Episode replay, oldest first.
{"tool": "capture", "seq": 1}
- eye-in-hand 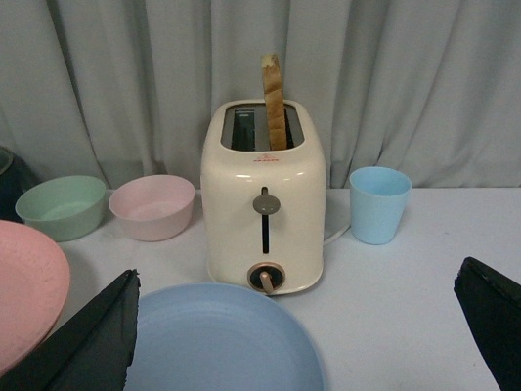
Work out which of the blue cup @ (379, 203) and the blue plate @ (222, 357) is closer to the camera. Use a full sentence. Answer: Between the blue plate @ (222, 357) and the blue cup @ (379, 203), the nearer to the camera turns out to be the blue plate.
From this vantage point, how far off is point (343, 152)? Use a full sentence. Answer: The picture puts point (343, 152) at a depth of 58.1 cm.
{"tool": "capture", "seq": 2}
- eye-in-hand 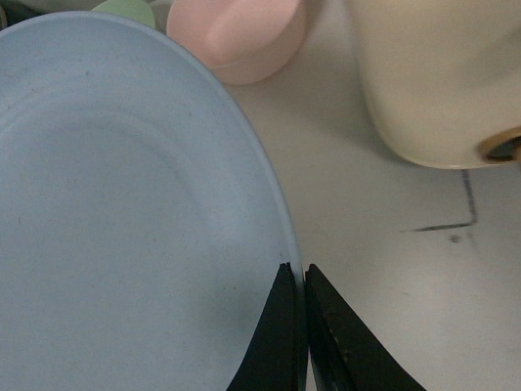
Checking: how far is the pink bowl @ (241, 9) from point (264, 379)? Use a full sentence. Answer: The 3D distance between the pink bowl @ (241, 9) and point (264, 379) comes to 33.2 cm.
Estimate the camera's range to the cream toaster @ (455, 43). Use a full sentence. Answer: The distance from the camera to the cream toaster @ (455, 43) comes out to 12.8 cm.
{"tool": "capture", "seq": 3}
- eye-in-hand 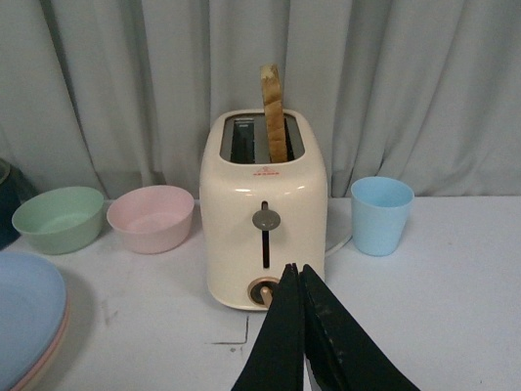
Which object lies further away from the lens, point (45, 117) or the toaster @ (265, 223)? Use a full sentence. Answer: Of point (45, 117) and the toaster @ (265, 223), the camera is farther from point (45, 117).
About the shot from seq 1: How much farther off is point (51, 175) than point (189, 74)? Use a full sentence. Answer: Measured from the camera, point (51, 175) sits behind point (189, 74) by 10.7 cm.
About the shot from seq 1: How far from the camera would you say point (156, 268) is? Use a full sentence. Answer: The camera sees point (156, 268) at a depth of 47.7 cm.
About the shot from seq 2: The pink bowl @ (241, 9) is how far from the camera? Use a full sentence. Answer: The distance from the camera to the pink bowl @ (241, 9) is 33.5 cm.
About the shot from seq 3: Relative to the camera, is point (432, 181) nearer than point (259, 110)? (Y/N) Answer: N
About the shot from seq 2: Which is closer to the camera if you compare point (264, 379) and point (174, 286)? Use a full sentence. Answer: Of point (264, 379) and point (174, 286), the one in front from the camera's view is point (264, 379).
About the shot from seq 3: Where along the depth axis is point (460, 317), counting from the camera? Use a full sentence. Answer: The depth of point (460, 317) is 42.2 cm.
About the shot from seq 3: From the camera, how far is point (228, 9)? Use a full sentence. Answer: By my estimate, point (228, 9) is 44.1 cm from the camera.
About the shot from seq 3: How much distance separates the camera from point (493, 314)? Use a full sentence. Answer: Relative to the camera, point (493, 314) sits at a depth of 42.6 cm.
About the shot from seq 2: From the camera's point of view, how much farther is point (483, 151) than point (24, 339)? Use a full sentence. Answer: The depth gap between point (24, 339) and the farther point (483, 151) is 4.3 cm.
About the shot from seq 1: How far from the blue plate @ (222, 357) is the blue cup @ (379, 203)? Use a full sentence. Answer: As the crow flies, the blue cup @ (379, 203) to the blue plate @ (222, 357) is 24.9 cm.
